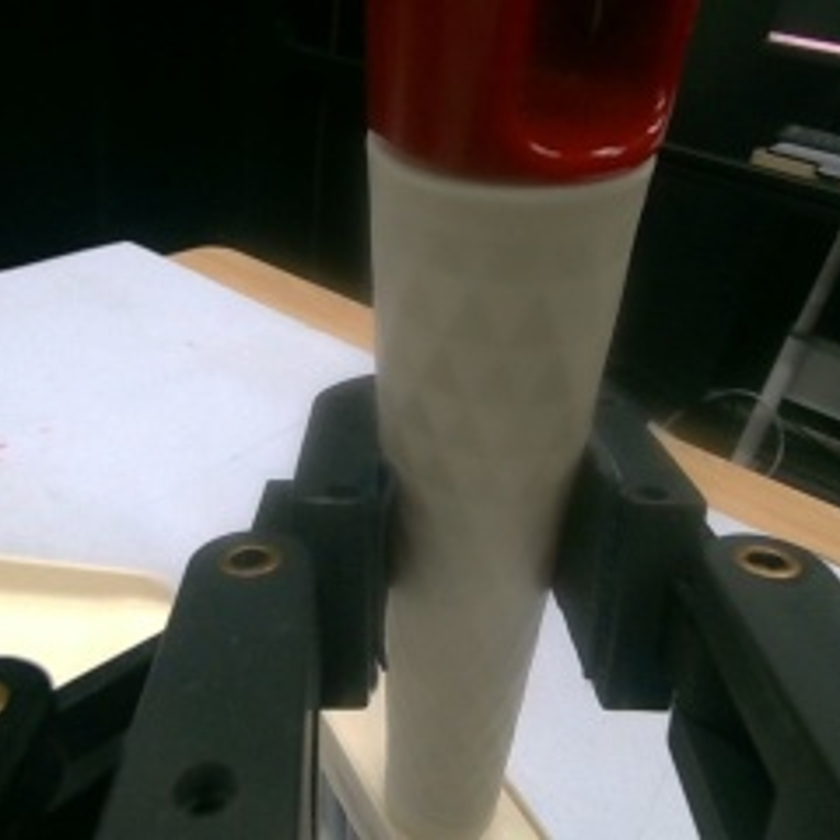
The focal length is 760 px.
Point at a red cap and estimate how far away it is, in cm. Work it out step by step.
Location: (526, 68)
Edges: (369, 92), (673, 92)
Span in pixels = 673 - 369 = 304 px
Physical span ≈ 2.4 cm
Distance = focal length * physical span / span in pixels = 760 * 2.4 / 304 = 6.0 cm
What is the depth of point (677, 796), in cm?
26.1
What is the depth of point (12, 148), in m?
1.20
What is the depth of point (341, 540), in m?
0.08
